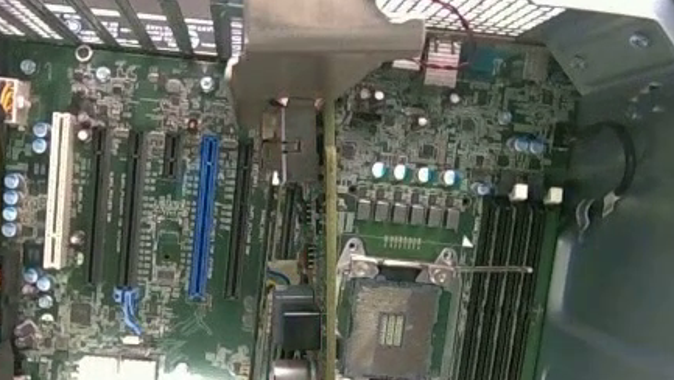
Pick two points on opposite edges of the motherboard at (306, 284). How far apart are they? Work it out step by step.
True size ≈ 30.5 cm
Opposite edges: (23, 283), (546, 286)
Size in the image = sqrt((546 - 23)^2 + (286 - 283)^2) = 523 px
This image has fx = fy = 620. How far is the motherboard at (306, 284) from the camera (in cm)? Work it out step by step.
Depth = focal length * true size / size in the image = 620 * 30.5 / 523 = 36.2 cm
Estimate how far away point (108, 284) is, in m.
0.355
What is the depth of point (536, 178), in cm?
35.2
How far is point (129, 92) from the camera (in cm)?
34.4
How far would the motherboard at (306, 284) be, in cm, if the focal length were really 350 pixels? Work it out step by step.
Depth = focal length * true size / size in the image = 350 * 30.5 / 523 = 20.4 cm
